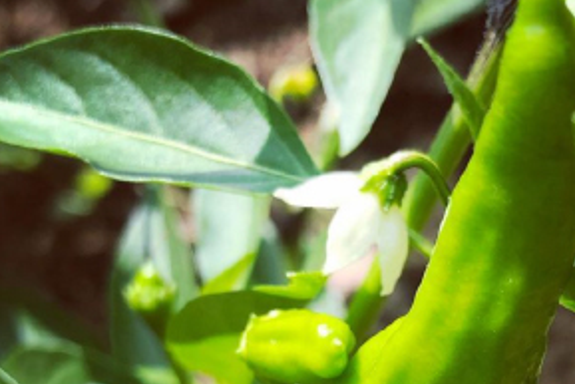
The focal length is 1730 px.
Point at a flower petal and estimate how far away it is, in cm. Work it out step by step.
Position in the image: (392, 247)
Edges: (386, 295), (394, 207)
Apparent size = √((394 − 386)² + (295 − 207)²) = 88 px
True size ≈ 1.3 cm
Depth = focal length × true size ÷ apparent size = 1730 × 1.3 ÷ 88 = 25.6 cm
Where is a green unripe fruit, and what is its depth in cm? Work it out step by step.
Position in the image: (297, 347)
Edges: (239, 345), (353, 349)
Apparent size = √((353 − 239)² + (349 − 345)²) = 114 px
True size ≈ 1.7 cm
Depth = focal length × true size ÷ apparent size = 1730 × 1.7 ÷ 114 = 25.8 cm
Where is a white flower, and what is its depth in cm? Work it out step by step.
Position in the image: (355, 223)
Edges: (309, 180), (402, 267)
Apparent size = √((402 − 309)² + (267 − 180)²) = 127 px
True size ≈ 1.9 cm
Depth = focal length × true size ÷ apparent size = 1730 × 1.9 ÷ 127 = 25.9 cm
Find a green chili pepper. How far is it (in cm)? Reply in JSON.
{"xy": [444, 347], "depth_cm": 23.7}
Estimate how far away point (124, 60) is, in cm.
27.7
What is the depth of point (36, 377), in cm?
34.9
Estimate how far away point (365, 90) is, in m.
0.300
